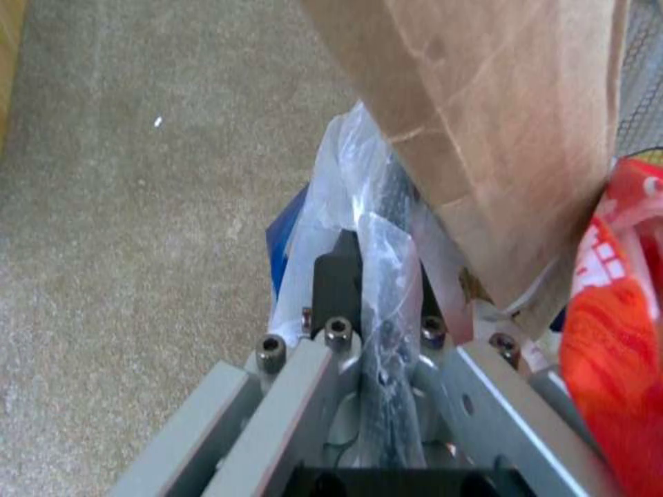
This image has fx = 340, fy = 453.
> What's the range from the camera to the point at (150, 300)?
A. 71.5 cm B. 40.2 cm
B
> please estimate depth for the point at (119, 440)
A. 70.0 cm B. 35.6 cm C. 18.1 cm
B
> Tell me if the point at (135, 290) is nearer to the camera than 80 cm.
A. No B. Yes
B
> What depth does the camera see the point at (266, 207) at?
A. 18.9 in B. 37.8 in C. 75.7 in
A
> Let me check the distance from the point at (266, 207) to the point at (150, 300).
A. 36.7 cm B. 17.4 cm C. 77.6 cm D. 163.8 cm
B
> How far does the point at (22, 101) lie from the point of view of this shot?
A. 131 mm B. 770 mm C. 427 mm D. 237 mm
C
